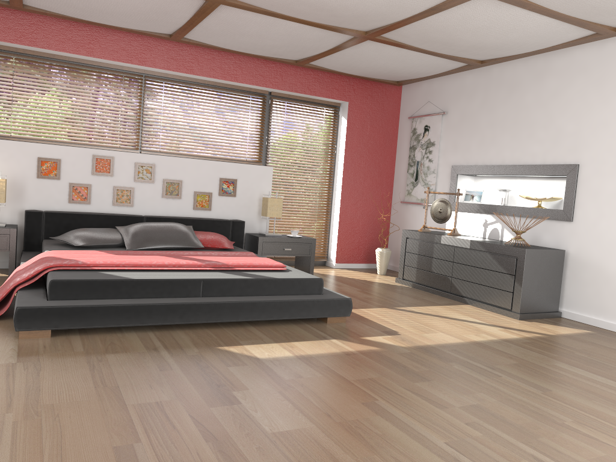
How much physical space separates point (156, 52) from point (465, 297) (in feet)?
13.1

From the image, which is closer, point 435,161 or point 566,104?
point 566,104

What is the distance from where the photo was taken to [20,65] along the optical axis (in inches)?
205

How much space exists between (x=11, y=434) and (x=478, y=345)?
9.13 feet

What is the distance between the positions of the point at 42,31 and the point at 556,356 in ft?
17.1

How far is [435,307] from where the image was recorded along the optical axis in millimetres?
4801

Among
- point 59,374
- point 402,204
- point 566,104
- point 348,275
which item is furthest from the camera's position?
point 402,204

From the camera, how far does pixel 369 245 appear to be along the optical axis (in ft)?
23.1

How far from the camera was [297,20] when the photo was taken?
4.47 metres

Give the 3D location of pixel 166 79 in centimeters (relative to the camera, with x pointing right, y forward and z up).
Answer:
(-154, 582, 165)

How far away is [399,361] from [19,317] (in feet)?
7.03

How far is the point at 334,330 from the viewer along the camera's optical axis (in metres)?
3.69

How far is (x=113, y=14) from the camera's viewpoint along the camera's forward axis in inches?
179

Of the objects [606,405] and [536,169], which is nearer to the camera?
[606,405]

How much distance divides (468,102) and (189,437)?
5048mm

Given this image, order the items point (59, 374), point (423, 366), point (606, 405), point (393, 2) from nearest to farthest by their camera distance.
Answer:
point (59, 374) → point (606, 405) → point (423, 366) → point (393, 2)

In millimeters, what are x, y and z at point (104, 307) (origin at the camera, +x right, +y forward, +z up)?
(-1197, 3135, -447)

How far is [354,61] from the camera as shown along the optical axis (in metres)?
5.59

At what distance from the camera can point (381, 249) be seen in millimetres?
6485

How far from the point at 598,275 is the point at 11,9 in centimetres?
576

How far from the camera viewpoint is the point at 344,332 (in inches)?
144

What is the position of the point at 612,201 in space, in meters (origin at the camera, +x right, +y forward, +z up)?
(2.53, 4.43, 0.25)

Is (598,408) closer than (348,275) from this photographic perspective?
Yes
